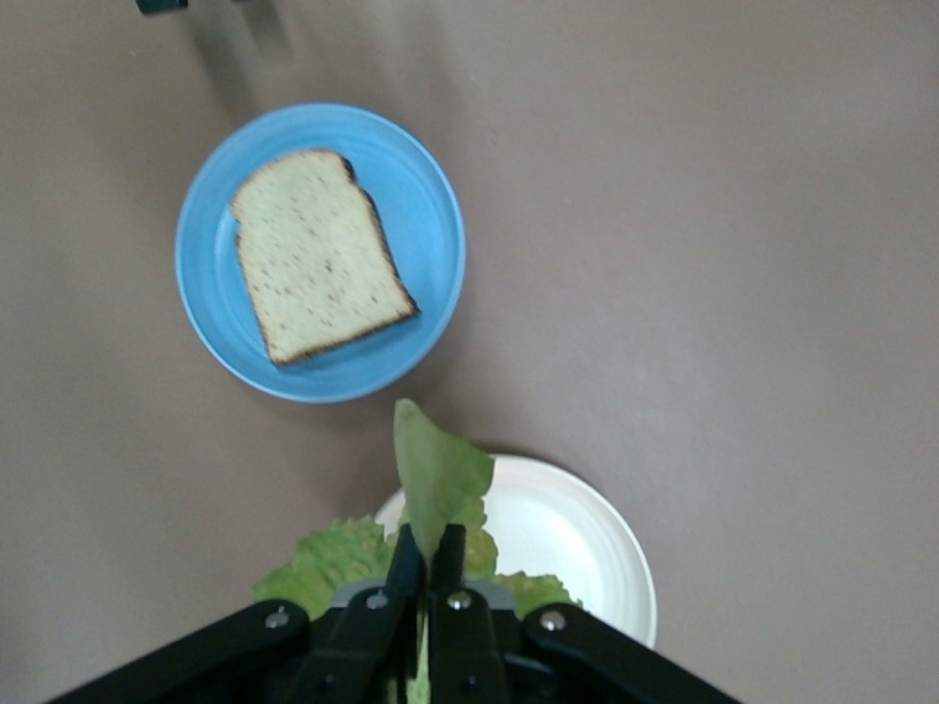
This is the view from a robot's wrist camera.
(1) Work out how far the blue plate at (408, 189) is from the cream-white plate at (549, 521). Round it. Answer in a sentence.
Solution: A straight line from the blue plate at (408, 189) to the cream-white plate at (549, 521) would be 24 centimetres long.
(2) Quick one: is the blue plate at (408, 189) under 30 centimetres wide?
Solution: yes
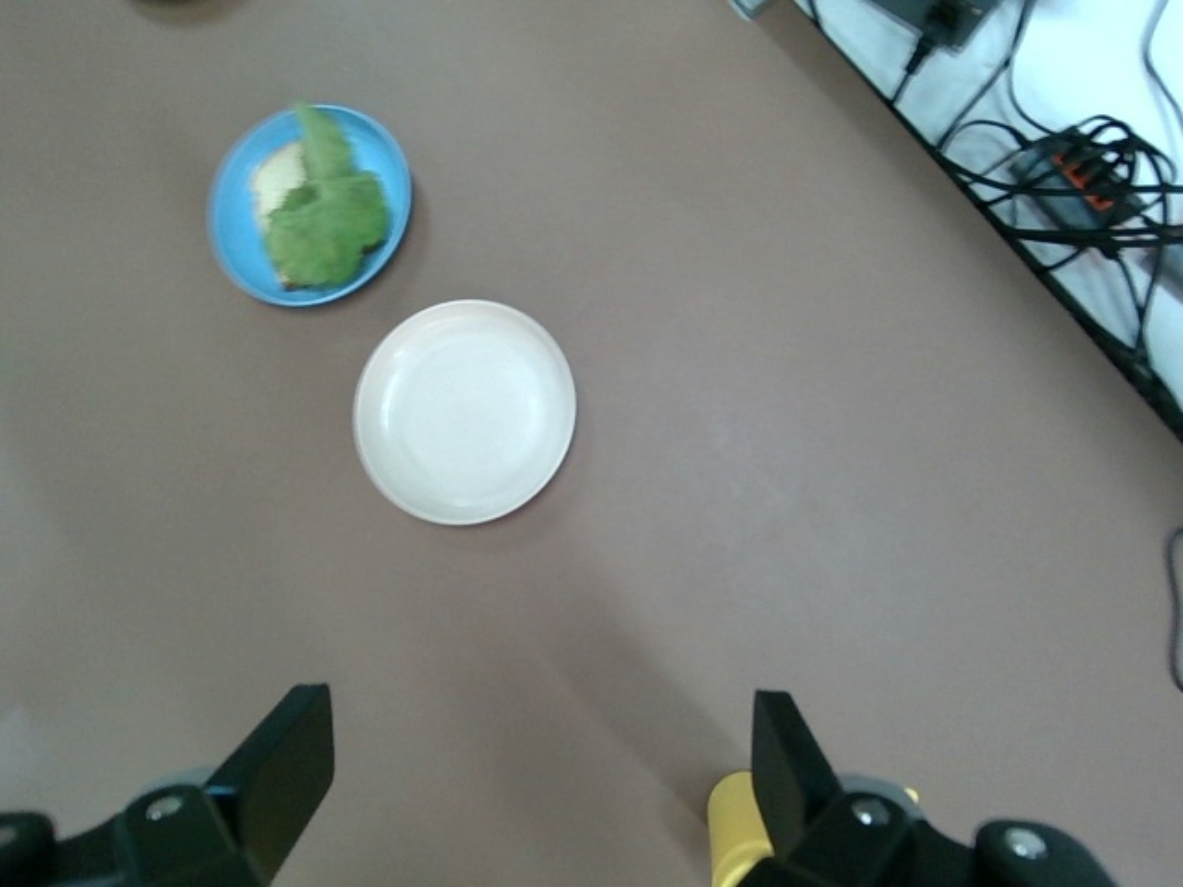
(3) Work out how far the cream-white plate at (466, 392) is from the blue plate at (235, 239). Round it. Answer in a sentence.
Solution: A straight line from the cream-white plate at (466, 392) to the blue plate at (235, 239) would be 28 centimetres long.
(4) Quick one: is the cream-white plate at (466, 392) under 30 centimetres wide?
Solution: yes
